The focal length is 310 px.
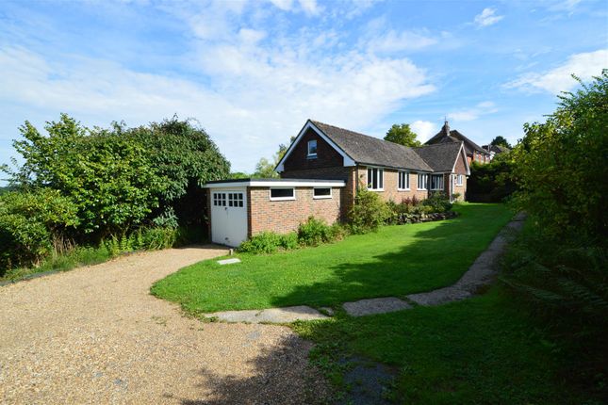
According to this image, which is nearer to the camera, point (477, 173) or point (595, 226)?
point (595, 226)

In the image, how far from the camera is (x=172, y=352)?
15.5 ft

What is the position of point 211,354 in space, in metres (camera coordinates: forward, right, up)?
(4.64, -1.41, -2.32)

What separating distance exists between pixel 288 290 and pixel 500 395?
4.60 meters

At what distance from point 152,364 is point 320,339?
2.51 metres

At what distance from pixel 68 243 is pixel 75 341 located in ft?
25.6

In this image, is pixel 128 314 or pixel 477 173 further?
pixel 477 173

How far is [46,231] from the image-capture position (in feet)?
33.6

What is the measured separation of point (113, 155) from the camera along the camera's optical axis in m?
12.5

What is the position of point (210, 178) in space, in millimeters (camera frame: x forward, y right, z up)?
(15414, -4716, 1215)

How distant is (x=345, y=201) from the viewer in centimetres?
1736

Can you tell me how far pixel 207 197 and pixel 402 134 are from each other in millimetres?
42845

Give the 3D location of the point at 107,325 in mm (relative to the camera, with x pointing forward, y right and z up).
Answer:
(5812, -3736, -2344)

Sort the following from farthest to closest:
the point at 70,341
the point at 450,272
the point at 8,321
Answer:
the point at 450,272
the point at 8,321
the point at 70,341

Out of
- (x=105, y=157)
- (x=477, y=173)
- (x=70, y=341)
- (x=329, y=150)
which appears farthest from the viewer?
(x=477, y=173)

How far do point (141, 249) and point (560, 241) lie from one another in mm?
13575

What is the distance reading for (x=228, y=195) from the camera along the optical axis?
44.7ft

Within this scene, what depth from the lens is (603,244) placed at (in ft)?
17.4

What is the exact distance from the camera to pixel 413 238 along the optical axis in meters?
13.8

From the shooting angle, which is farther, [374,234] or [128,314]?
[374,234]

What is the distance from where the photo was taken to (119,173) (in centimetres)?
1216

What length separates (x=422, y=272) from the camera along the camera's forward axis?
8336mm

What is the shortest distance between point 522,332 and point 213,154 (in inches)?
586
